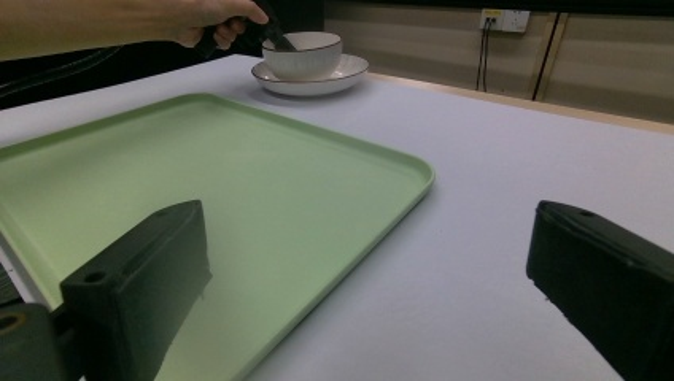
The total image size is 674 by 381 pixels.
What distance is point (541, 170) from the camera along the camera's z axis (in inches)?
12.39

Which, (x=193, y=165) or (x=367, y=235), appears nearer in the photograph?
(x=367, y=235)

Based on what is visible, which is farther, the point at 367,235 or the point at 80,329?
the point at 367,235

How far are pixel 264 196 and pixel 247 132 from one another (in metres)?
0.131

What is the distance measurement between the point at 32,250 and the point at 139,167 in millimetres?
115

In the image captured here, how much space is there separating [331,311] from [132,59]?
38.26 inches

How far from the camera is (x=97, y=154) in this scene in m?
0.359

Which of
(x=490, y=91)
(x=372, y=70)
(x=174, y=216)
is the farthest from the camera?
(x=372, y=70)

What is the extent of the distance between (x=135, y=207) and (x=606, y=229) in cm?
30.3

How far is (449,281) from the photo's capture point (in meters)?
0.211

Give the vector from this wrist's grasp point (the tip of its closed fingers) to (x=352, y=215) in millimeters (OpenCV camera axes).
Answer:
(3, 13, 152)

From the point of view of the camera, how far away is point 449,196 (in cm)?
28.7

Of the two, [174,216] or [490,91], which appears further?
[490,91]

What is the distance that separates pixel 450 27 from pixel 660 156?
129.9cm

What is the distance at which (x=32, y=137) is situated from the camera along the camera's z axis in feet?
1.333

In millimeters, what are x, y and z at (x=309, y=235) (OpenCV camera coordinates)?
(-19, 33, 246)

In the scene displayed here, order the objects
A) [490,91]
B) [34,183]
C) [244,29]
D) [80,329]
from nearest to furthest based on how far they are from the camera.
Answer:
1. [80,329]
2. [34,183]
3. [244,29]
4. [490,91]

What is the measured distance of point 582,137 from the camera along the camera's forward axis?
14.49 inches

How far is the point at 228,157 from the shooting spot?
0.344 meters

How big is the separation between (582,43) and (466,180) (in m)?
1.321

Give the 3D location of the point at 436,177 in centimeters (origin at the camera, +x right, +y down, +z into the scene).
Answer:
(9.0, -1.2, 31.0)

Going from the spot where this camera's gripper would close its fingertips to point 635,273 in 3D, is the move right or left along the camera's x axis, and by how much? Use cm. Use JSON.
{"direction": "right", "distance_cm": 4.7}

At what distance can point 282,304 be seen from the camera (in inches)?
7.83

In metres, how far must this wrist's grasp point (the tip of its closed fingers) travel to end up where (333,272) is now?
0.115

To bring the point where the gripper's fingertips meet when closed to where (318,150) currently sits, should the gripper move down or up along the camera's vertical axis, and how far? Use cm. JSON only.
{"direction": "up", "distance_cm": 4.7}

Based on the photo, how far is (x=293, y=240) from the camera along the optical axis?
243mm

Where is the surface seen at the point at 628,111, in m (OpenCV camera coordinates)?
(1.061, -0.284, 1.244)
